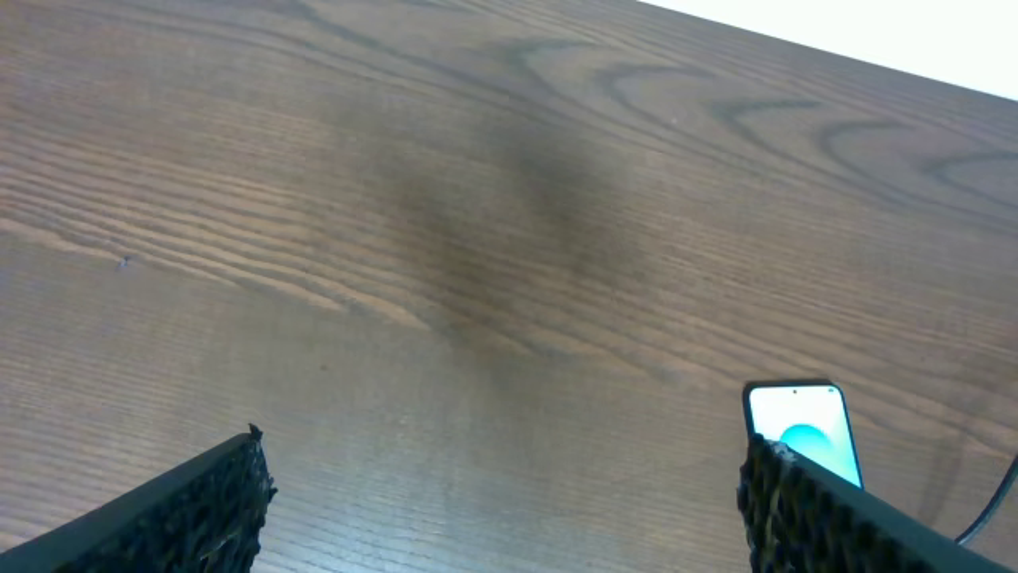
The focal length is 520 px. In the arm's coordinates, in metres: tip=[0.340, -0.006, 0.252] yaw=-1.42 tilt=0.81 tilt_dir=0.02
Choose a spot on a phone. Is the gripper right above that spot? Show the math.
Phone: pixel (797, 408)
Going straight down, the gripper lands at: (457, 470)
Offset right in the image ≈ 0.242 m
Offset up in the image ≈ 0.043 m
Image right, in the arm's axes = (cos(yaw), sin(yaw)) = (cos(-1.42), sin(-1.42)) = (0.150, -0.989)
Image up, in the arm's axes = (-sin(yaw), cos(yaw)) = (0.989, 0.150)
Move = offset right * image right + offset up * image up = 0.242 * (0.150, -0.989) + 0.043 * (0.989, 0.150) = (0.079, -0.233) m
Goal = tip + move = (0.340, -0.006) + (0.079, -0.233) = (0.419, -0.239) m
Length of the move = sqrt(0.079^2 + (-0.233)^2) = 0.246 m
Lined up (within 0.02 m)? 0.246 >= 0.02, so no
